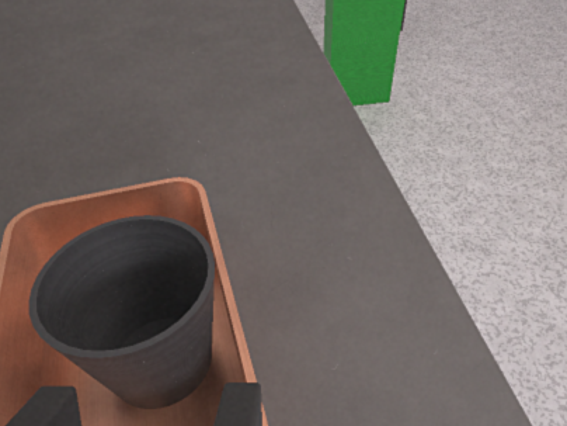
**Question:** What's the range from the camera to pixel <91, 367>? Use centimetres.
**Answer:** 18.8 centimetres.

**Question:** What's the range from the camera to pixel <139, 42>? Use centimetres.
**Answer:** 59.4 centimetres.

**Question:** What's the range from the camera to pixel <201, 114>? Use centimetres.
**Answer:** 46.0 centimetres.

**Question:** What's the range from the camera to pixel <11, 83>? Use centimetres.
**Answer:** 51.8 centimetres.

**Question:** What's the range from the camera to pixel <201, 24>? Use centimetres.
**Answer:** 63.6 centimetres.

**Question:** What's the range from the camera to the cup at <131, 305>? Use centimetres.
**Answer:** 26.0 centimetres.

